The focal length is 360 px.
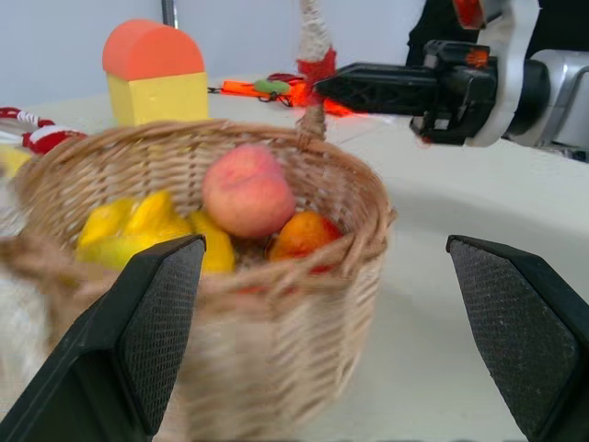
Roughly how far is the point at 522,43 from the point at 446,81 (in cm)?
4.3

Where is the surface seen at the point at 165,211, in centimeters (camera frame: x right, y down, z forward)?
(-8.3, -0.7, 23.3)

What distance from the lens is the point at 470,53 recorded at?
20.5 centimetres

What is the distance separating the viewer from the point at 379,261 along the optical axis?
156 mm

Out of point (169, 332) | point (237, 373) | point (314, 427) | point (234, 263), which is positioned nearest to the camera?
point (169, 332)

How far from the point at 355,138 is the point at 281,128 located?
33.3 centimetres

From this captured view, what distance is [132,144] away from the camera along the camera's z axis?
231mm

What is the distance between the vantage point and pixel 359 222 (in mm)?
226

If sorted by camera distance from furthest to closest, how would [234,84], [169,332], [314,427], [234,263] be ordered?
[234,84], [234,263], [314,427], [169,332]

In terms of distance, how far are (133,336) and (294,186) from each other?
0.688ft

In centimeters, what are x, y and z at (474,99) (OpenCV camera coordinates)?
(9.8, -6.7, 19.7)

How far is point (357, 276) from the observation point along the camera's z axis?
139 mm

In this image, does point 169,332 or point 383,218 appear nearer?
point 169,332

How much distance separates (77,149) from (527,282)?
0.224 meters

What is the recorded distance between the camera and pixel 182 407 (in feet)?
0.422

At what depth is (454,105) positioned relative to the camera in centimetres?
20.9

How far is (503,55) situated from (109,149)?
0.778ft

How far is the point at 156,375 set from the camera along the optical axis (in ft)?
0.230

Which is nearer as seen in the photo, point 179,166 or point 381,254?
point 381,254

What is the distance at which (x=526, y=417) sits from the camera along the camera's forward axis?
0.227 ft

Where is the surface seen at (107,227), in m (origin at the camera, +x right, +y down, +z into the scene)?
(-0.108, 0.004, 0.208)

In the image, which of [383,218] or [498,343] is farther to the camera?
[383,218]

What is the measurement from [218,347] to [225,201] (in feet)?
0.413
